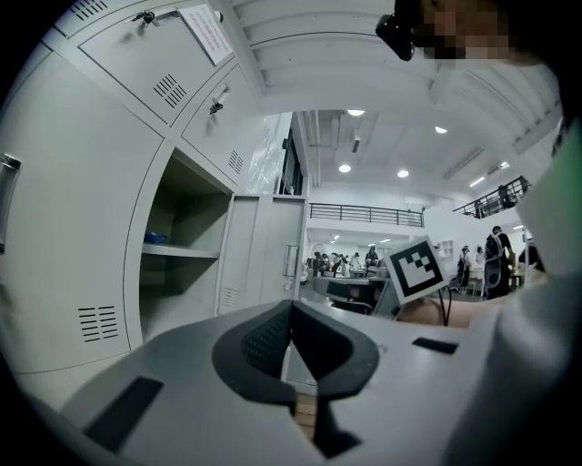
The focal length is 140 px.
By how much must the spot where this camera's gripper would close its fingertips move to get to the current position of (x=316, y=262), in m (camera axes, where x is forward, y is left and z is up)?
(4.874, -1.021, -1.048)

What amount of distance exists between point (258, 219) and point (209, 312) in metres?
0.40

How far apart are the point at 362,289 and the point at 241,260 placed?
35.1cm

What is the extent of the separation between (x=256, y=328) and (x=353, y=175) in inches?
278.87

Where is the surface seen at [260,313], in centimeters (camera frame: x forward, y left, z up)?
(8.3, 1.9, -5.4)

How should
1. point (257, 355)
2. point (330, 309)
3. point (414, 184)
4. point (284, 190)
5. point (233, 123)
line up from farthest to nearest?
point (414, 184) → point (284, 190) → point (233, 123) → point (330, 309) → point (257, 355)

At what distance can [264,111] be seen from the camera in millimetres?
1208

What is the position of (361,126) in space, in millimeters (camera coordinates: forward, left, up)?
(3551, -2379, 3522)

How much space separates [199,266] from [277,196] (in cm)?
40.4

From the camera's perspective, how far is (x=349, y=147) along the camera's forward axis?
177.86 inches

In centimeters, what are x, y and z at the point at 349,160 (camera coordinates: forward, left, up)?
(515.6, -255.3, 305.7)

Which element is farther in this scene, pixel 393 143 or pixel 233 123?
pixel 393 143

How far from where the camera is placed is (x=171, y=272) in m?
0.51

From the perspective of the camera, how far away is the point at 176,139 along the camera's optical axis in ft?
0.69

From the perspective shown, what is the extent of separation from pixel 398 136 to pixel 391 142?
339mm

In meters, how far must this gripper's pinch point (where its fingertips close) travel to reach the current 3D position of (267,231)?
0.32

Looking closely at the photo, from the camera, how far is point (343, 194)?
6274 mm

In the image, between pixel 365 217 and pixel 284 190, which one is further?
pixel 365 217

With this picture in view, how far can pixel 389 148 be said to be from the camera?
402.3 cm

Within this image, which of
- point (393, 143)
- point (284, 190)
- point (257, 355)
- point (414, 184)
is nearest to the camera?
point (257, 355)

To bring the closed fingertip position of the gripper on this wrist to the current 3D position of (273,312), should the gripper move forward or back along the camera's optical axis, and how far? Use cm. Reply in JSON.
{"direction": "back", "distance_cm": 2.4}

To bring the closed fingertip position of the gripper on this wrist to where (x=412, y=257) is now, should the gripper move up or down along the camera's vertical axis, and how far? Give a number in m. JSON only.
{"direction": "up", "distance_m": 0.026}

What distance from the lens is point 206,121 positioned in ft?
0.89

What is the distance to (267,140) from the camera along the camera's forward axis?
0.77 m

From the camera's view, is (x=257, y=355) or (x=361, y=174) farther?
(x=361, y=174)

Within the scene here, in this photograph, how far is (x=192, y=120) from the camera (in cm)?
23.1

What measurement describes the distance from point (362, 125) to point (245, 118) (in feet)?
16.62
